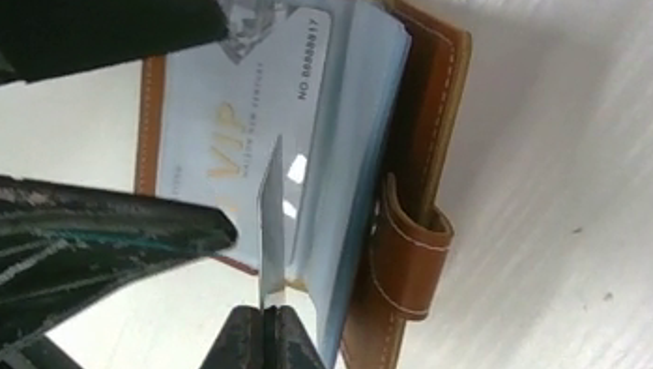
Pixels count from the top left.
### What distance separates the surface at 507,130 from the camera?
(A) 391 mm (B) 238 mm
(B)

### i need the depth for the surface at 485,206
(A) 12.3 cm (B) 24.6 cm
(B)

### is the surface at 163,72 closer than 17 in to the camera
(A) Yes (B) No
(A)

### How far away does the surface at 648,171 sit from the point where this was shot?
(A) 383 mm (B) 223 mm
(B)

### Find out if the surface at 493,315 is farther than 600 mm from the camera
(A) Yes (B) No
(B)

